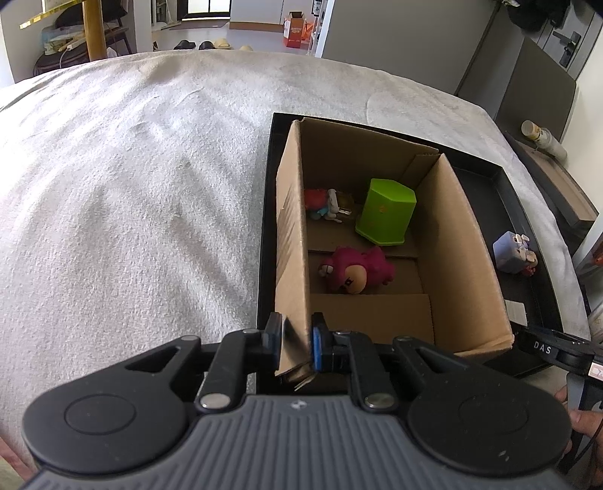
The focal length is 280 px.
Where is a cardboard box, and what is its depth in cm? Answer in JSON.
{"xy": [443, 298], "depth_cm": 22.7}
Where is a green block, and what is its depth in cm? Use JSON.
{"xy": [384, 220], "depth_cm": 24.6}
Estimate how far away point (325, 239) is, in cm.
26.3
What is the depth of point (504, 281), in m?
0.300
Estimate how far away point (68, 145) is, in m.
0.318
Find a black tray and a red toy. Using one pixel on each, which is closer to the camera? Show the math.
Black tray: at (499, 211), depth ≈ 37.1 cm
Red toy: at (350, 269), depth ≈ 22.4 cm
Comparison: 22.4 < 37.1
Answer: red toy
